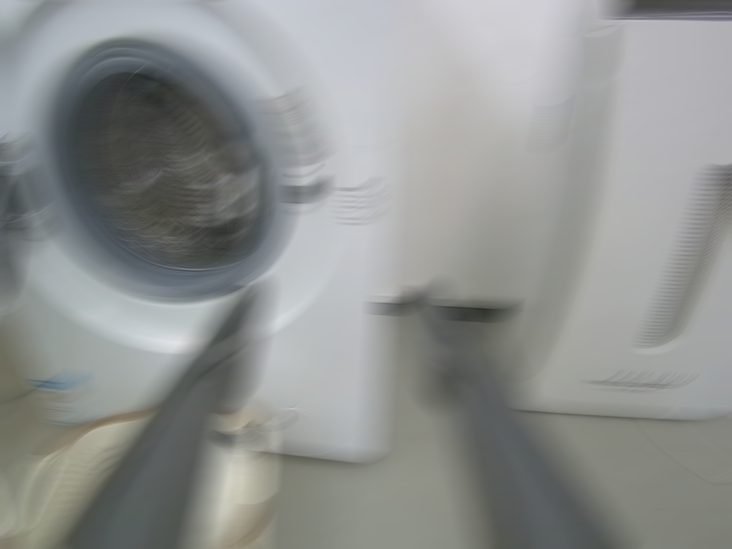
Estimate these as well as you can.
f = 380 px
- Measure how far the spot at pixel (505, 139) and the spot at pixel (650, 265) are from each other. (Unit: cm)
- Approx. 41 cm.
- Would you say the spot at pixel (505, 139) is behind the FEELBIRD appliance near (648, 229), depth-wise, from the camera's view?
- Yes.
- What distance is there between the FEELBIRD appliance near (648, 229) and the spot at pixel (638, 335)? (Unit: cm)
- Approx. 20 cm.
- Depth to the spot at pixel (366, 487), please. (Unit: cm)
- Approx. 63 cm.
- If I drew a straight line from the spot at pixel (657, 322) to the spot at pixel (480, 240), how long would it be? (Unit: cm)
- Approx. 41 cm.
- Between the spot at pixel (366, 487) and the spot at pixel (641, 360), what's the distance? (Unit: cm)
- Approx. 52 cm.
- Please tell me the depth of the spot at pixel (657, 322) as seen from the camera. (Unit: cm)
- Approx. 65 cm.
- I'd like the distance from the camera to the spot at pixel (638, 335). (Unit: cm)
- Approx. 67 cm.
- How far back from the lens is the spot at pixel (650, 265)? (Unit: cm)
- Approx. 60 cm.
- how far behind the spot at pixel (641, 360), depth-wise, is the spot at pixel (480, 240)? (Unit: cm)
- Approx. 28 cm.
